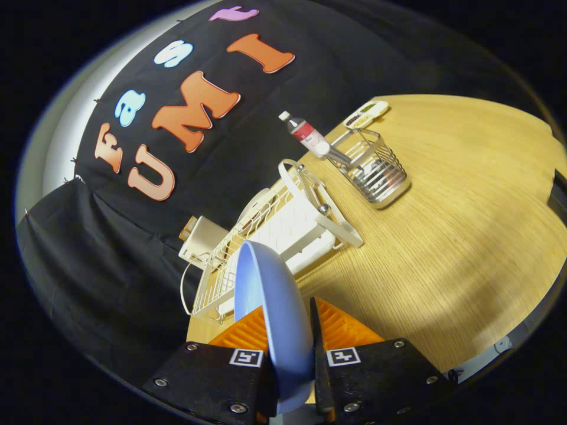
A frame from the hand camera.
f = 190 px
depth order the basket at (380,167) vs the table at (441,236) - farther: The basket.
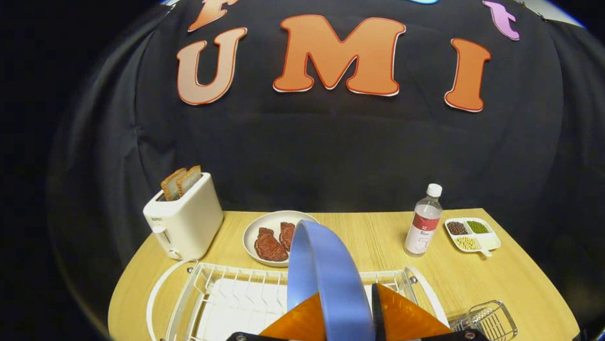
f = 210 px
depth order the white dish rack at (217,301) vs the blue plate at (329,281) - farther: The white dish rack.
